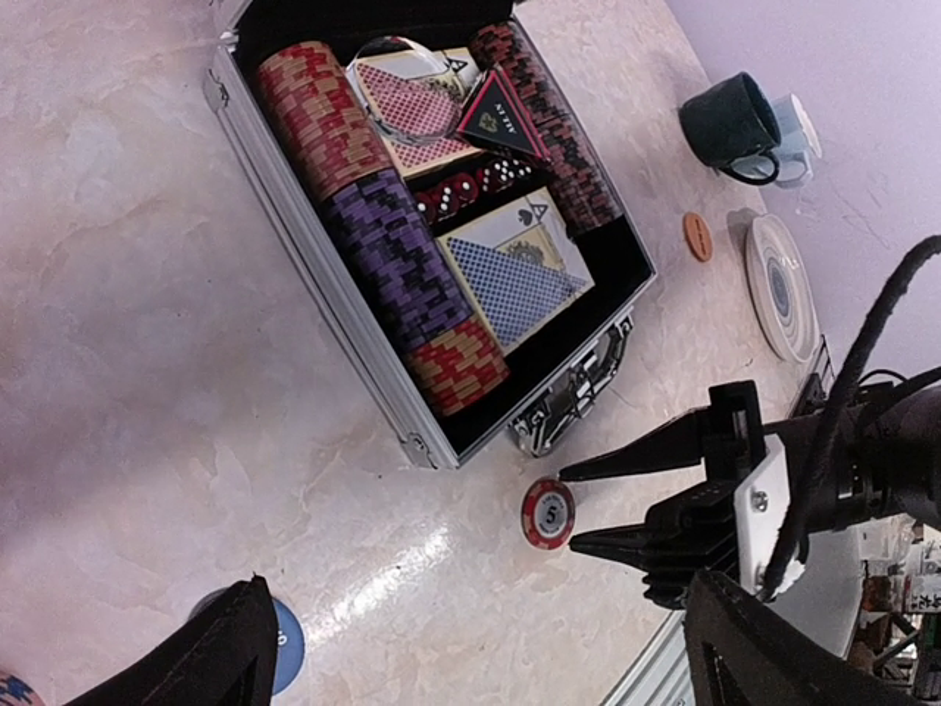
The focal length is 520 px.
If the photo were a map with north at the top, would the loose red chip near (546, 514) be north of the blue deck near (507, 280)? Answer: no
Sweeping upward from the bottom border of the picture, would the triangle be reached before the loose red chip near (546, 514)? Answer: no
